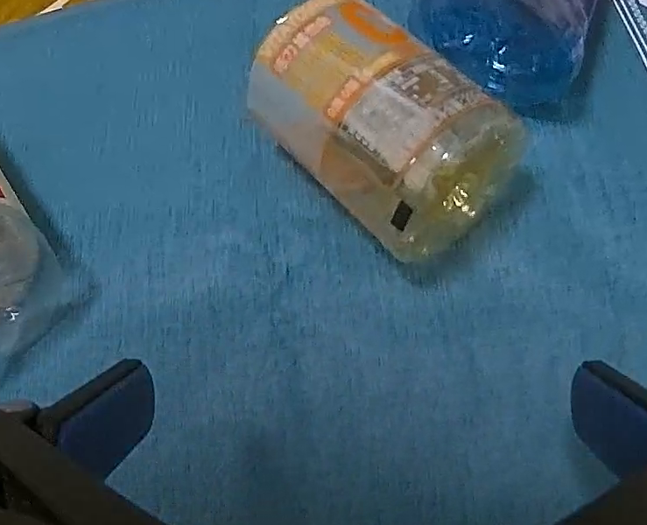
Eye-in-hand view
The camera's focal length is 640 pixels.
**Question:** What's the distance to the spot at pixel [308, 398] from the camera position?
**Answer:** Somewhere near 22 cm.

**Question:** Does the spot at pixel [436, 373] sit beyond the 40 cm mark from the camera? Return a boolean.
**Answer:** false

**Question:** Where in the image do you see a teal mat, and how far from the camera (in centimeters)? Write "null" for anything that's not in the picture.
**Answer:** [263, 340], 23 cm

